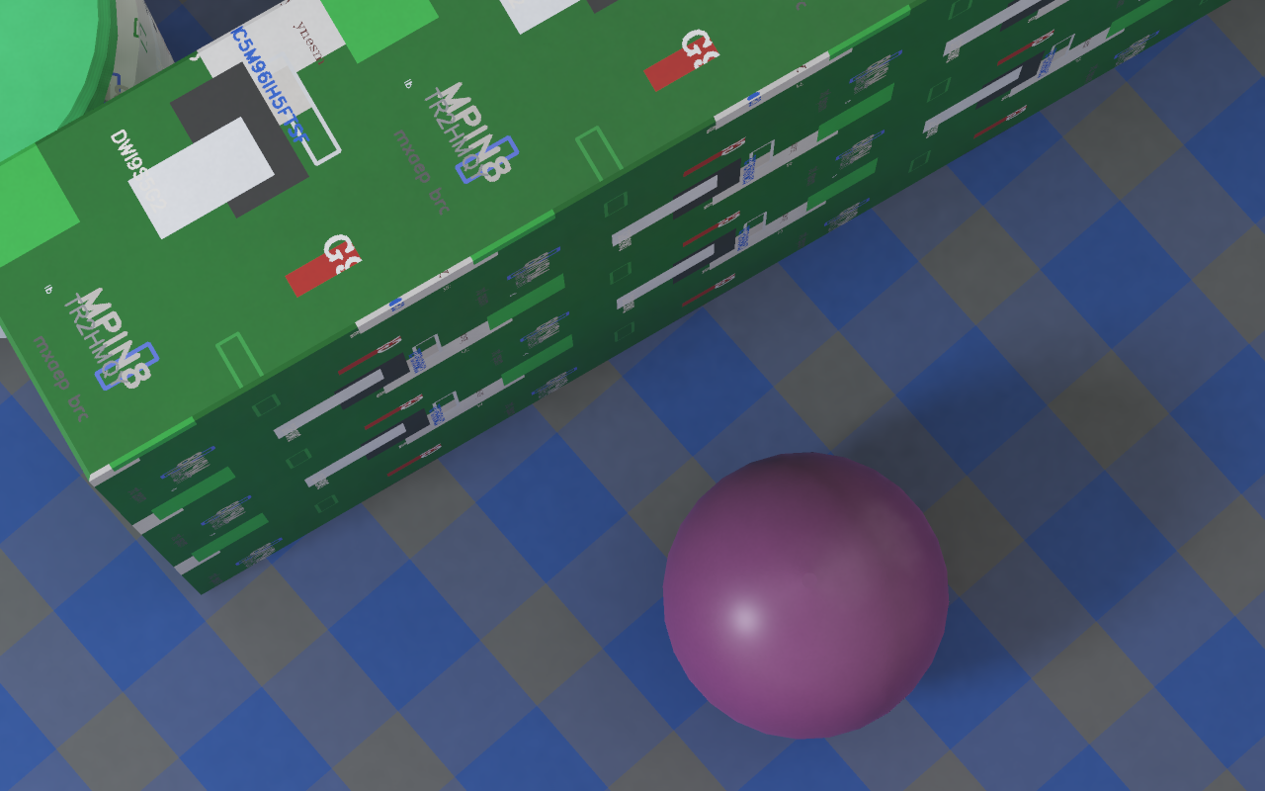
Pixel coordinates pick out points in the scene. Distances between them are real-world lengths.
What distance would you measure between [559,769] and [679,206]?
0.521 feet

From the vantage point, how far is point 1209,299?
3.133 ft

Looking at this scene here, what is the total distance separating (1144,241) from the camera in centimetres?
95.7

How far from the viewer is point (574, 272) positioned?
2.737 feet

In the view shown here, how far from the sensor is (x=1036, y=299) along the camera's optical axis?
3.134ft

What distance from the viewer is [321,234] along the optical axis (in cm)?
77.1

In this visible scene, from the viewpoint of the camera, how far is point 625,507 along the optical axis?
3.116 feet

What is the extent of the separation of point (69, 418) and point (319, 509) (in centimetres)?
16.6

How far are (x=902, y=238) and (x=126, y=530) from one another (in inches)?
6.73

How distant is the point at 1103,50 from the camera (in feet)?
3.059

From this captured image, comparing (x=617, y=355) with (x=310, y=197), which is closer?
(x=310, y=197)

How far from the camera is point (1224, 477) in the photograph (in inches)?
37.39

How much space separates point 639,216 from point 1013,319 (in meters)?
0.159

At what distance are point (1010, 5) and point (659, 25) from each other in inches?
3.16

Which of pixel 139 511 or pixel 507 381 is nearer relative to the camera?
pixel 139 511

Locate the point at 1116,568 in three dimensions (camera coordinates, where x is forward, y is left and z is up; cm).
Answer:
(94.7, -9.9, -3.5)

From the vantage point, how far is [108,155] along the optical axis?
773 mm

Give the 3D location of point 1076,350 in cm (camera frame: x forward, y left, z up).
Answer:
(95.4, -9.1, 0.9)

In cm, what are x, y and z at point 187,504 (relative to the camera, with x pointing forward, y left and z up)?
(83.8, 8.1, -2.0)

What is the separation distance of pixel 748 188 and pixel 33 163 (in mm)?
145
